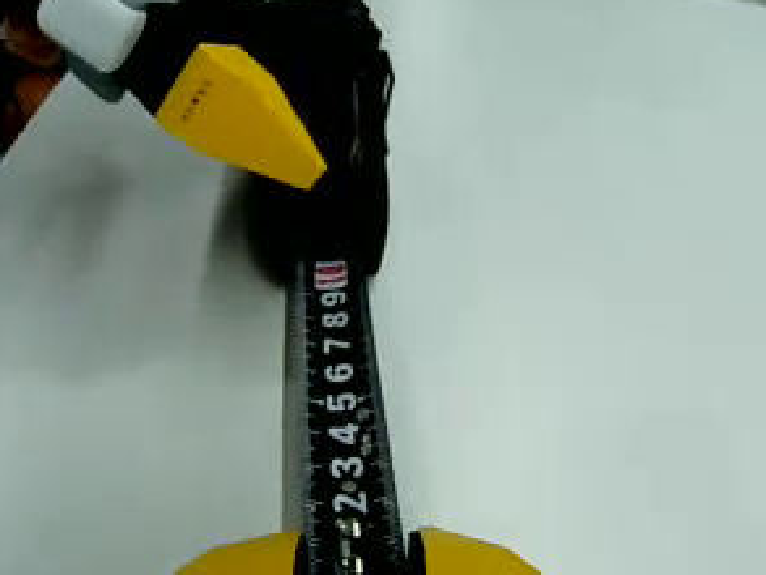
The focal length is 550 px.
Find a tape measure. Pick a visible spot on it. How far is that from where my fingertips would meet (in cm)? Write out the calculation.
Where the fingertips would meet: at (376, 510), depth ≈ 12.5 cm
Tape measure: at (333, 388), depth ≈ 13.9 cm
Forward = object depth − fingertip depth = 13.9 − 12.5 = 1.4 cm
Right of the fingertips ≈ -1.1 cm
Down from the fingertips ≈ -2.8 cm
Distance = √(forward² + right² + down²) = √(1.4² + (-1.1)² + (-2.8)²) = 3.3 cm
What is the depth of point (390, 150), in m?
0.249
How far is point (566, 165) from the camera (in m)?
0.241
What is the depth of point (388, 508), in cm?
11.7
